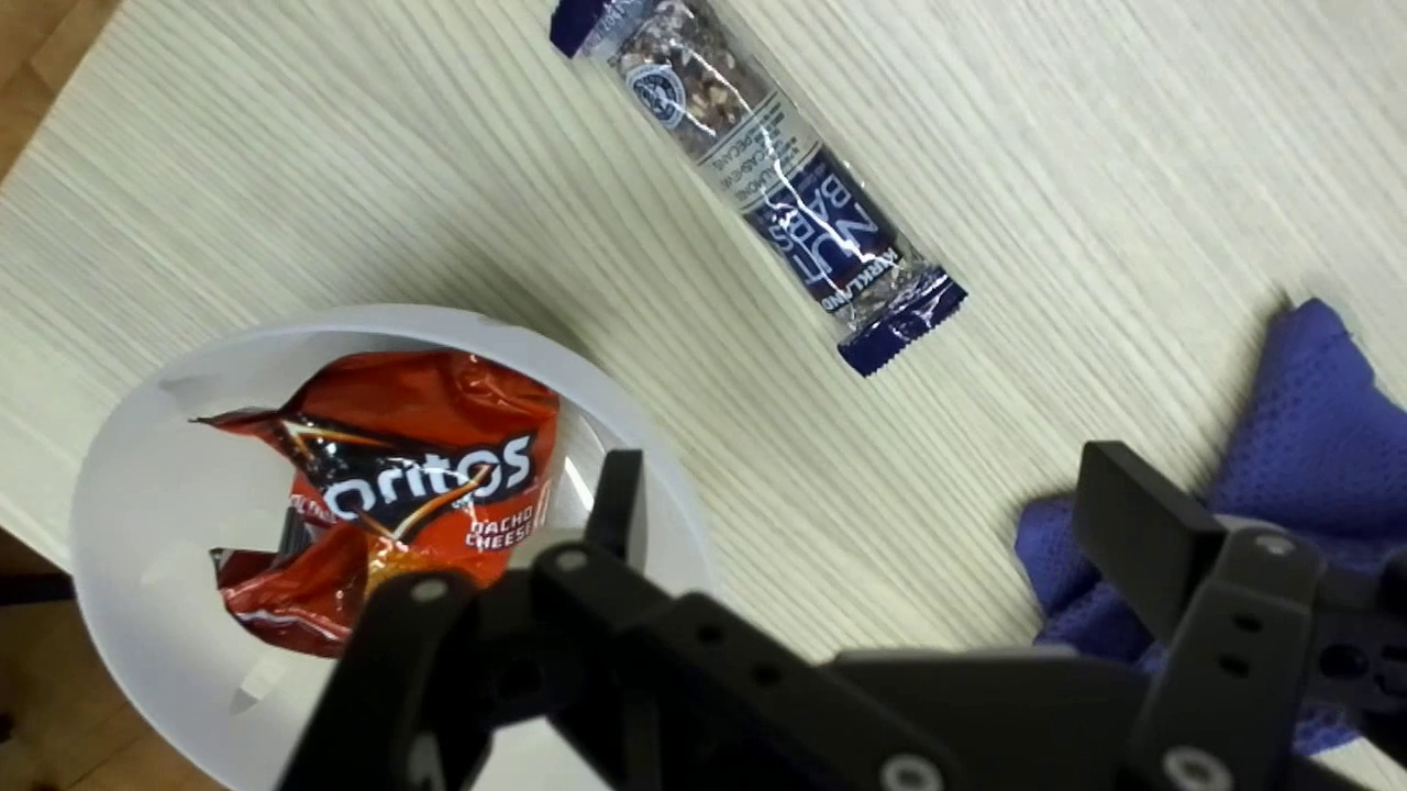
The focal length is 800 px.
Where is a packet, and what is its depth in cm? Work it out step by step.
Position in the image: (700, 86)
Endpoints: (717, 192), (800, 116)
Size in the image = √((800 - 717)² + (192 - 116)²) = 113 px
Actual size ≈ 3.5 cm
Depth = focal length · actual size / size in the image = 800 · 3.5 / 113 = 24.8 cm
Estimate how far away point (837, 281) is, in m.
0.267
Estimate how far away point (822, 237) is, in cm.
26.1
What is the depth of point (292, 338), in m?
0.227
